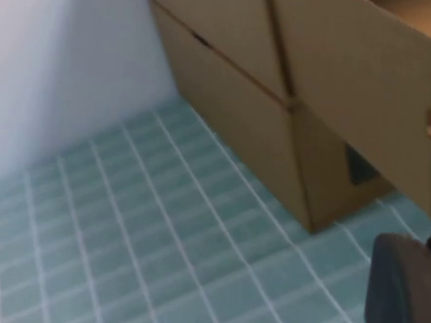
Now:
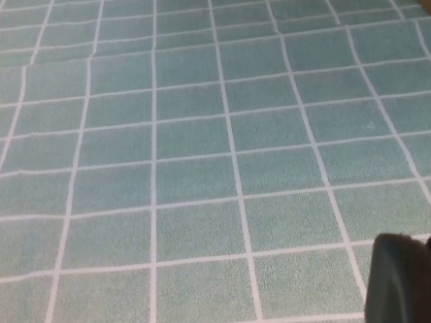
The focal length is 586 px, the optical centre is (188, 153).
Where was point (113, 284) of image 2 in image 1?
out of view
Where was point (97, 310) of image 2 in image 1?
out of view
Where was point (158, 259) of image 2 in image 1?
out of view
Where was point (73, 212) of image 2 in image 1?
out of view
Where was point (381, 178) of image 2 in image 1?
out of view
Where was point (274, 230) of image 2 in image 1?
out of view
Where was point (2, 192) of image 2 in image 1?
out of view
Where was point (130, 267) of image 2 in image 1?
out of view
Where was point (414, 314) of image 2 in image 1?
on the gripper
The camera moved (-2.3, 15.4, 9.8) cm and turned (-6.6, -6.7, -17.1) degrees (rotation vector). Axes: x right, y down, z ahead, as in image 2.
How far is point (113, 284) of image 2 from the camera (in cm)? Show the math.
In image 1: out of view, so can't triangulate
Depth ≈ 28.0 cm
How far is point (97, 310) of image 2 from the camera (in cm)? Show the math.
In image 1: out of view, so can't triangulate
Depth ≈ 26.9 cm
